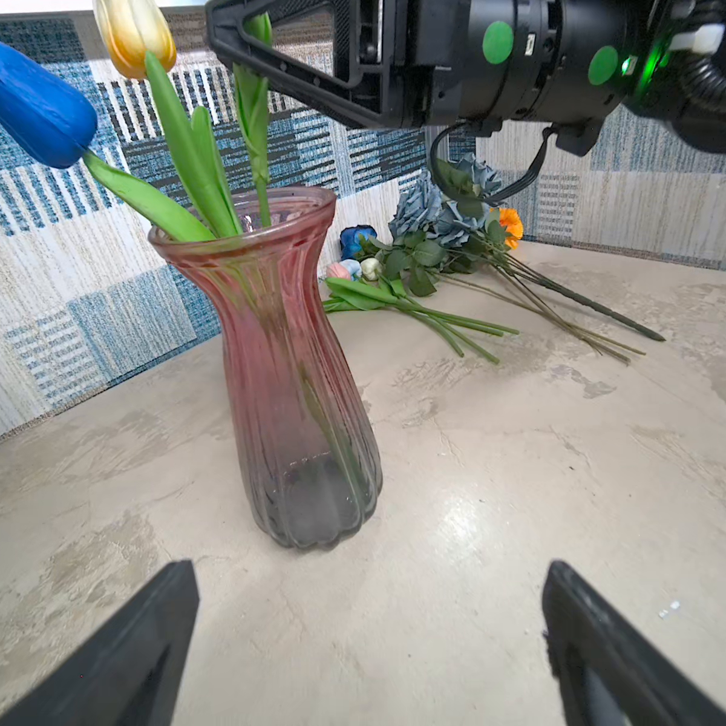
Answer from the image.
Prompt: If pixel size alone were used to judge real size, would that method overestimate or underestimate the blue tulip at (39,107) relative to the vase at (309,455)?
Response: overestimate

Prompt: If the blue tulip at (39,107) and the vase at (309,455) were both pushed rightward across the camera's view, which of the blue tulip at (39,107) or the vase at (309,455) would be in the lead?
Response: the vase

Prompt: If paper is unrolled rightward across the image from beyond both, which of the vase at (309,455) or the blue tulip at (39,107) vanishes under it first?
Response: the blue tulip

